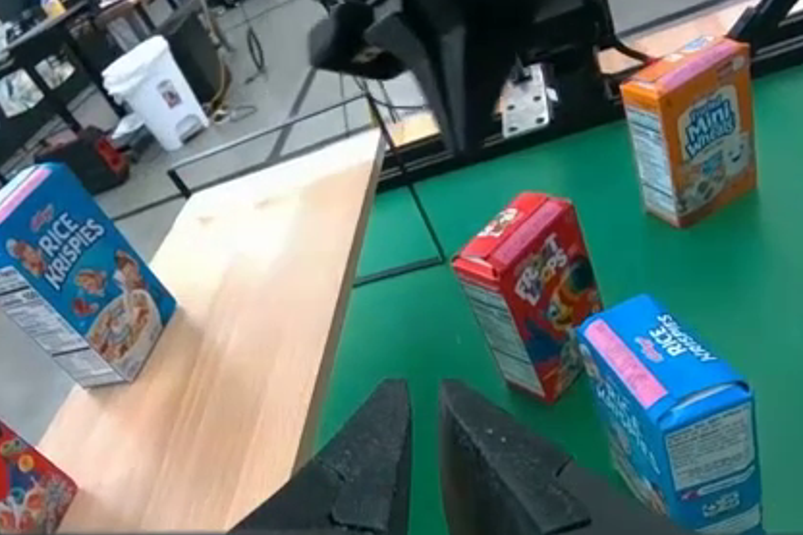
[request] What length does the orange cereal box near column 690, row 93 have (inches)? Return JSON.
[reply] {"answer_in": 5.1}
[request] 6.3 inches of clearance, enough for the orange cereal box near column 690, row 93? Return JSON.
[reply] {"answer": true}
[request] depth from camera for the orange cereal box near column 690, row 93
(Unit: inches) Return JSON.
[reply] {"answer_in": 17.0}
